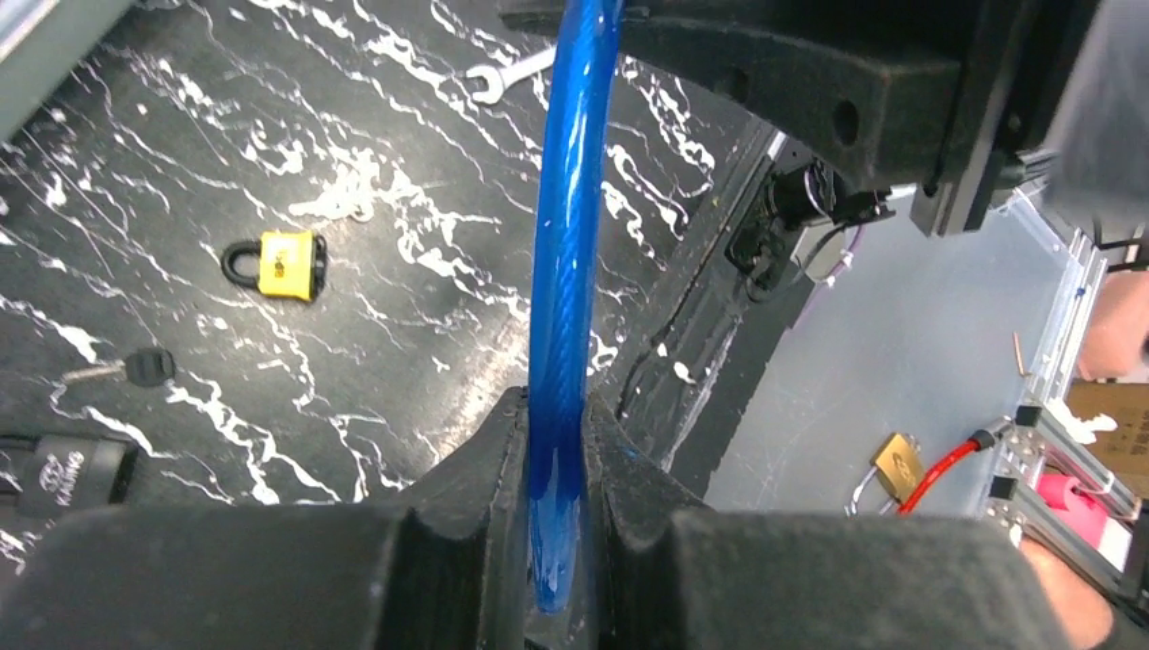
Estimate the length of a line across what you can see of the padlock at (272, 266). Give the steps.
True span ~ 4.7 cm
Edges: (269, 296), (277, 231)
Span in the image = sqrt((277 - 269)**2 + (296 - 231)**2) = 65 px
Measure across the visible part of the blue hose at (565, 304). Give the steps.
True span ~ 1.2 cm
Edges: (531, 302), (590, 307)
Span in the image = sqrt((590 - 531)**2 + (307 - 302)**2) = 59 px
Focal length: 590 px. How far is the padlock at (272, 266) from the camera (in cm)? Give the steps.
Distance = focal length * true span / span in the image = 590 * 4.7 / 65 = 42.7 cm
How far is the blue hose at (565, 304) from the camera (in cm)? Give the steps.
Distance = focal length * true span / span in the image = 590 * 1.2 / 59 = 12.0 cm
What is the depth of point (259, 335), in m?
0.434
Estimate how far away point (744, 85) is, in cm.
12.3
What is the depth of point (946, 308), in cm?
73.5
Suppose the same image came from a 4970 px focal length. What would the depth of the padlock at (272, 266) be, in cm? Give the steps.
Distance = focal length * true span / span in the image = 4970 * 4.7 / 65 = 359.4 cm
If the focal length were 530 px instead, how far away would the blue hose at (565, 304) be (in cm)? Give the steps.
Distance = focal length * true span / span in the image = 530 * 1.2 / 59 = 10.8 cm
